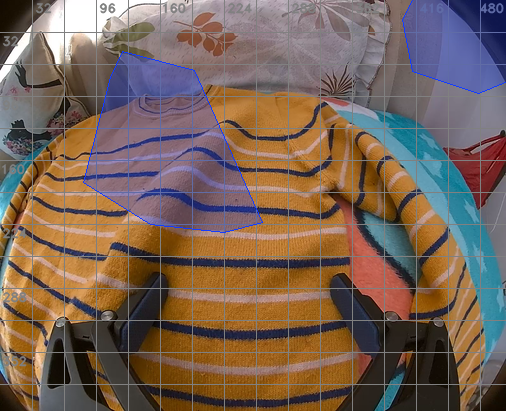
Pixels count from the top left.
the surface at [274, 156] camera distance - 6.2 inches
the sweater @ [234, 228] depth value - 4.7 inches
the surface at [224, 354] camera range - 3.2 inches
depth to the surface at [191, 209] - 4.7 inches
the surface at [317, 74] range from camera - 9.4 inches
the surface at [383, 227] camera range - 5.1 inches
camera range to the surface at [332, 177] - 5.3 inches
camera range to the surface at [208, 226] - 4.7 inches
